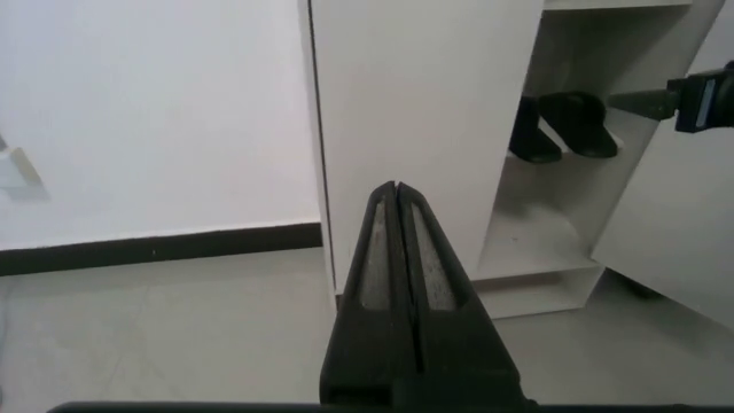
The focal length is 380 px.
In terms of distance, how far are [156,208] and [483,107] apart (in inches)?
21.12

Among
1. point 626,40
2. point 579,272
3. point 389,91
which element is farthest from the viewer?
point 579,272

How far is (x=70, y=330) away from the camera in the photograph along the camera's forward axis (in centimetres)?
58.2

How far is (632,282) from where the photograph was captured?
67.3 cm

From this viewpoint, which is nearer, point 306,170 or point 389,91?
point 389,91

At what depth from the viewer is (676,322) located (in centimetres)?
62.2

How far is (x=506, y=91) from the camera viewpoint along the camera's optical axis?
0.364 metres

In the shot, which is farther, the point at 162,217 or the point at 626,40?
the point at 162,217

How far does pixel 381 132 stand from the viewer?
36.7 centimetres

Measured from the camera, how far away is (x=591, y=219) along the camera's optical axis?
0.559 meters

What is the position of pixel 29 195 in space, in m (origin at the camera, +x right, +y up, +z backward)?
(-0.525, 0.022, -0.575)

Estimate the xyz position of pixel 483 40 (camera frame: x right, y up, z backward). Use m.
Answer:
(0.103, 0.149, -0.331)

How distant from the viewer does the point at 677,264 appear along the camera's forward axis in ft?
1.501

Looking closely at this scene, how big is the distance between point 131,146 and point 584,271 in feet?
2.394

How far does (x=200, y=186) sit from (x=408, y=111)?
404 mm

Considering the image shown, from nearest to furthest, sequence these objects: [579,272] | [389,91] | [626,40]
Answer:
[389,91]
[626,40]
[579,272]

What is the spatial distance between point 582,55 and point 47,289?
0.943 metres

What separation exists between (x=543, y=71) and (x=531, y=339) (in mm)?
425

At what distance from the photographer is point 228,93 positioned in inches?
21.10

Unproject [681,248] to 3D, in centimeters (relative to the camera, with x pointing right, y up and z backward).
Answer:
(37.6, -4.6, -44.5)

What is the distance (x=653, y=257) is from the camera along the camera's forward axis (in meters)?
0.476

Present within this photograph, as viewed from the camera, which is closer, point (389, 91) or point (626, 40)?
point (389, 91)

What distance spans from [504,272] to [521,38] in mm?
330
